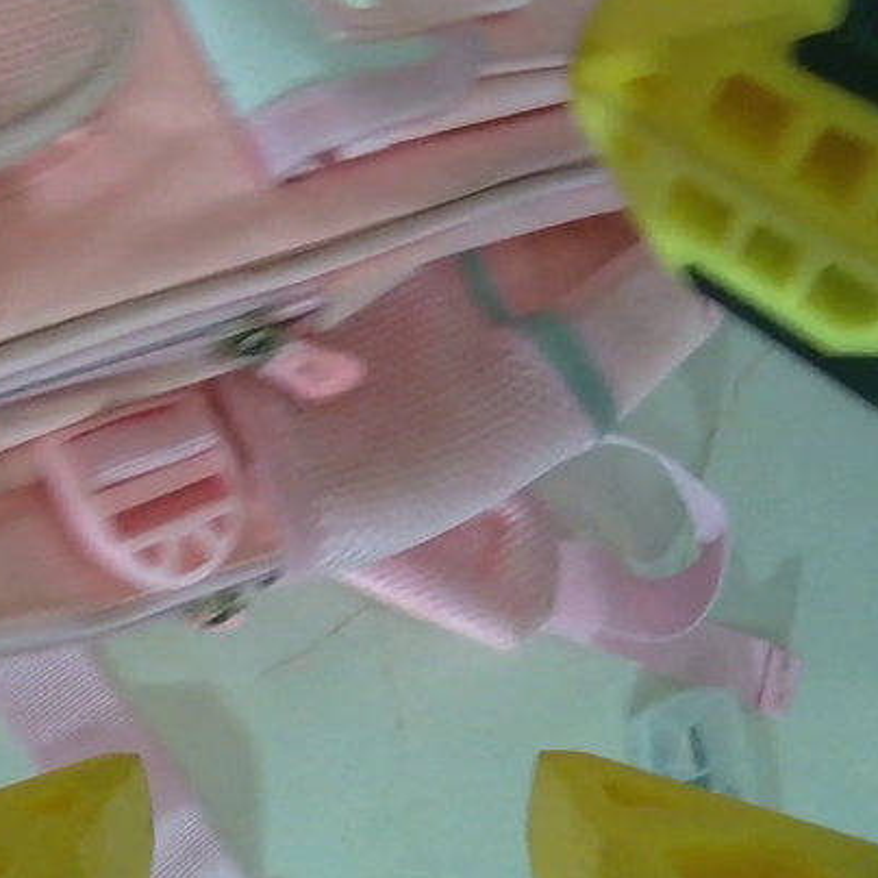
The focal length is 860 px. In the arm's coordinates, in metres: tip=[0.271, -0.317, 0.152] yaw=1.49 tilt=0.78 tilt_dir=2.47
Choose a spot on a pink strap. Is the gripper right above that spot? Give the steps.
Pink strap: at (55, 698)
Going straight down, the gripper lands at: (84, 695)
Error right in the picture ≈ -0.007 m
Error up in the picture ≈ -0.001 m
Picture right, in the arm's axes = (cos(yaw), sin(yaw)) = (cos(1.49), sin(1.49)) = (0.081, 0.997)
Picture up, in the arm's axes = (-sin(yaw), cos(yaw)) = (-0.997, 0.081)
Move = error right · picture right + error up · picture up = -0.007 · (0.081, 0.997) + (-0.001) · (-0.997, 0.081) = (0.000, -0.007) m
Goal = tip + move = (0.271, -0.317) + (0.000, -0.007) = (0.271, -0.324) m
Length of the move = √(0.000² + (-0.007)²) = 0.007 m
Lined up (within 0.02 m)? 0.007 < 0.02, so yes
